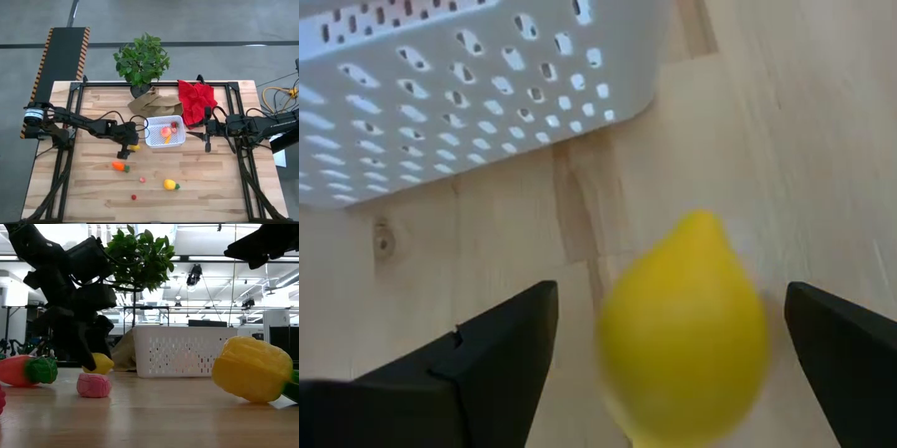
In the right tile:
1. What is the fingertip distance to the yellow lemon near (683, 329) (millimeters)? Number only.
9
